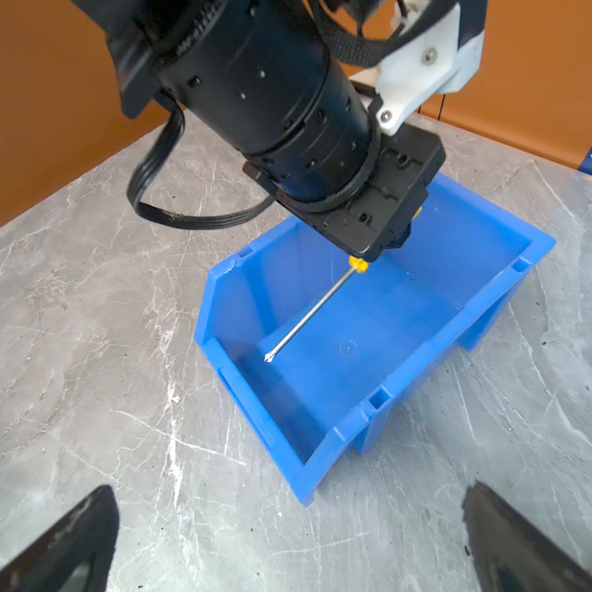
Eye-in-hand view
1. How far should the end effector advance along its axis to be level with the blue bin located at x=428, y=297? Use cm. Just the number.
26.2
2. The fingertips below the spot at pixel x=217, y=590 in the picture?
no
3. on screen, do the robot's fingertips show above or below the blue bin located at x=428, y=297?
below
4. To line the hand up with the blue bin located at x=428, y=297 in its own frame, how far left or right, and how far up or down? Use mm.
right: 146, down: 72
